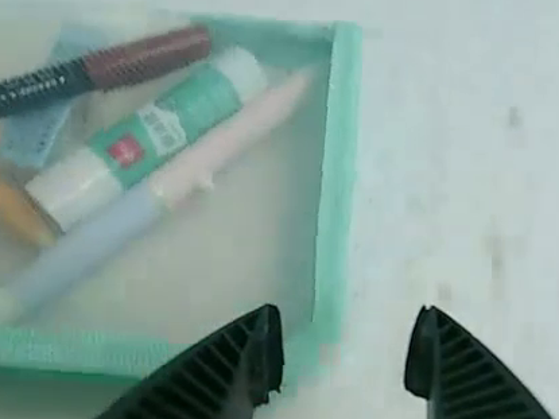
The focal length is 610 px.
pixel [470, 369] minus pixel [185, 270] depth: -10.9 cm
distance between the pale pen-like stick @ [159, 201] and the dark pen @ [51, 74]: 6.5 cm
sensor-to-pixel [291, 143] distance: 23.7 cm
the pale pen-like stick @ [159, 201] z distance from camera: 21.8 cm
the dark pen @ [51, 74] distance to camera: 23.5 cm
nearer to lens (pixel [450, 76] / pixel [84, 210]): Pixel [84, 210]
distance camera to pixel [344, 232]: 21.6 cm
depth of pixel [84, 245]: 21.0 cm
